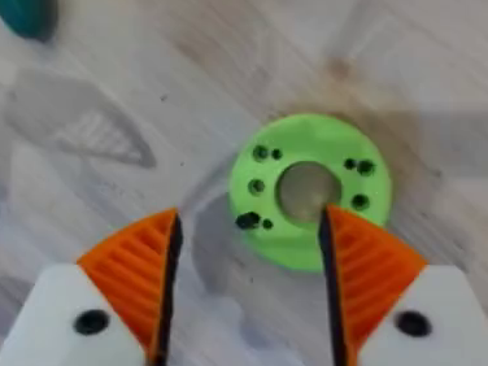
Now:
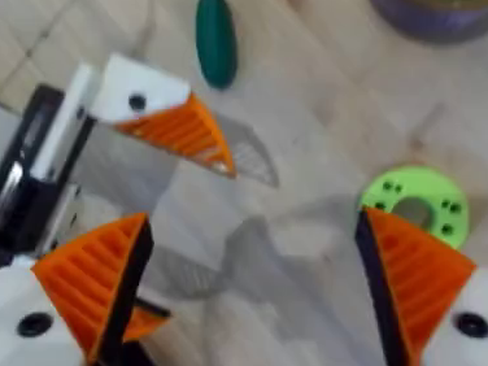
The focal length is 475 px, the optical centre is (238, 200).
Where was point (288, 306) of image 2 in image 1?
[199, 334]
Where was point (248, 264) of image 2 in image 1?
hidden
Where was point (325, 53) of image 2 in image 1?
out of view
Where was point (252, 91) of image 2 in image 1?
[87, 33]
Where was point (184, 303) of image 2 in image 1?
hidden
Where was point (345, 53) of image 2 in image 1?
out of view
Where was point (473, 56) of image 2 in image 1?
out of view
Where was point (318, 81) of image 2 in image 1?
out of view
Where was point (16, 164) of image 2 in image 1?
out of view
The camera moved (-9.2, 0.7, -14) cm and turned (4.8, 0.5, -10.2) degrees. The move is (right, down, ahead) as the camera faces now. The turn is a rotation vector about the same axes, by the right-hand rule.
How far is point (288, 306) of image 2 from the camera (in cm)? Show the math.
Match in image 1: (199, 334)
Lens distortion: small
With the camera's turn undone = (199, 334) rotated by (-4.8, -0.5, 10.2) degrees = (166, 368)
Parallax in x = 166 - 288 = -122 px
Pixels from centre = 166 - 238 = -72 px
Depth = (focal length * move right - pixels from centre * move ahead) / parallax = (475 * (-9.2) - (-72) * (-14)) / (-122) = (-4370 - 1008) / (-122) = -5378 / (-122) = 44.1 cm
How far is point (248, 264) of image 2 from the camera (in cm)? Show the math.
Match in image 1: hidden, so can't triangulate
Depth by eye: about 44.6 cm
